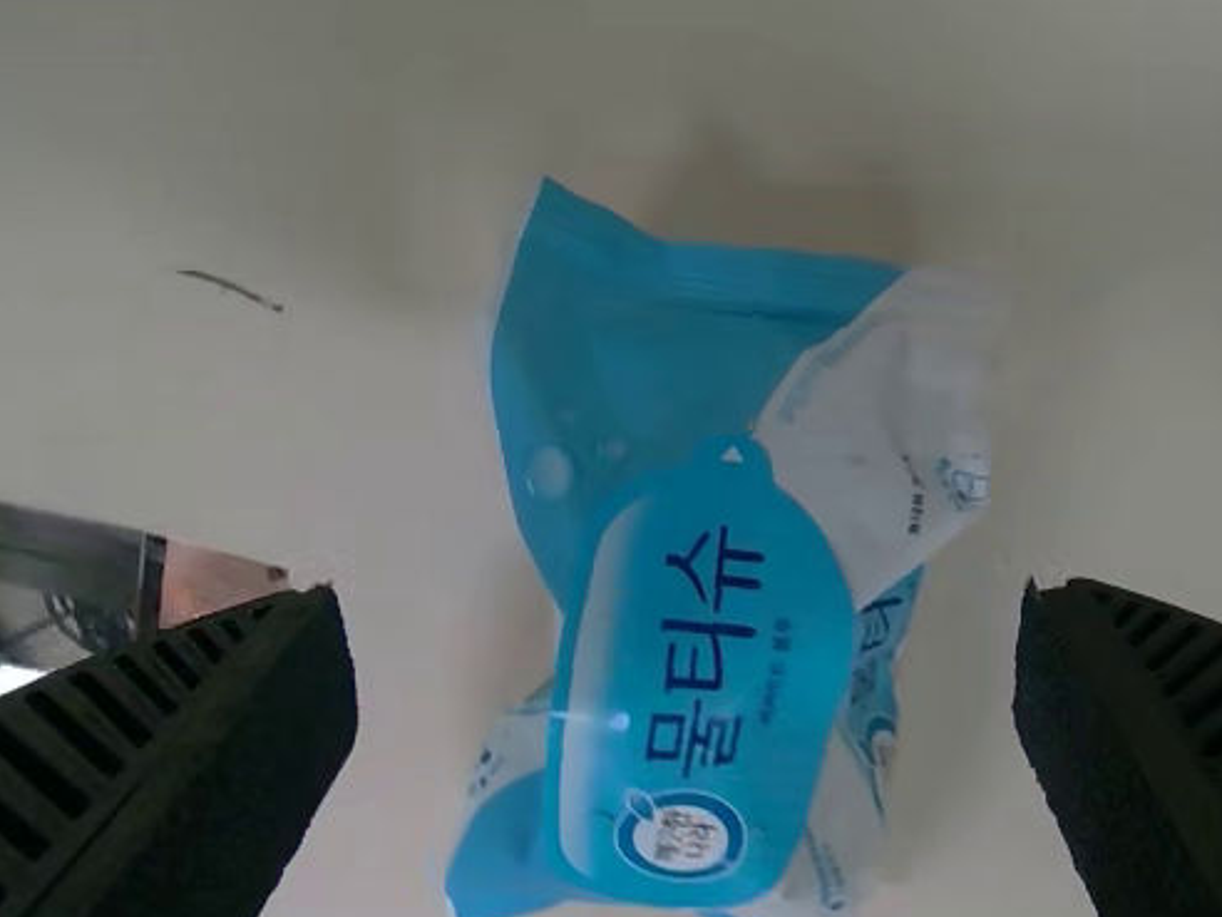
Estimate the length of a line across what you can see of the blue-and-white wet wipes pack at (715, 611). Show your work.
True size ≈ 11.0 cm
Endpoints: (680, 907), (760, 248)
Apparent size = √((760 − 680)² + (907 − 248)²) = 664 px
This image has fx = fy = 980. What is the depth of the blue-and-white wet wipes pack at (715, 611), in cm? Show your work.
Depth = focal length × true size / apparent size = 980 × 11.0 / 664 = 16.2 cm
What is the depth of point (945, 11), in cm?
18.3
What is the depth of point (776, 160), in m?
0.189
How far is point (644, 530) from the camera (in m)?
0.141
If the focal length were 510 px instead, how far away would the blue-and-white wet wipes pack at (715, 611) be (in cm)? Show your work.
Depth = focal length × true size / apparent size = 510 × 11.0 / 664 = 8.4 cm
